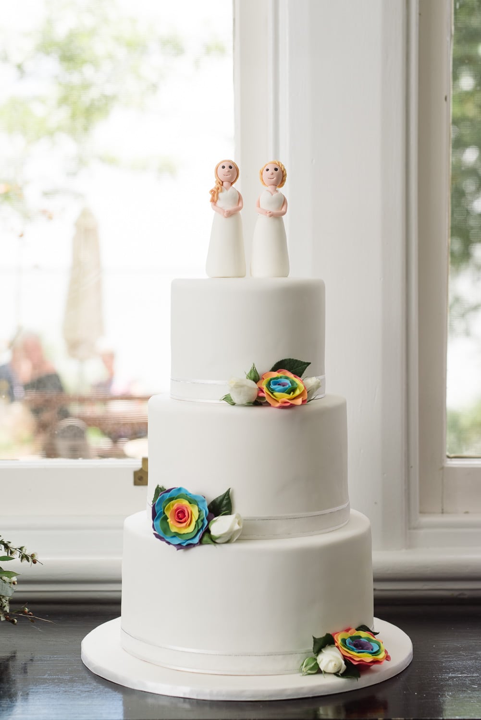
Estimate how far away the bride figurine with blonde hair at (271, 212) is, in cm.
180.4
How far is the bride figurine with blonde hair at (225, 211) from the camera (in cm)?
180.1
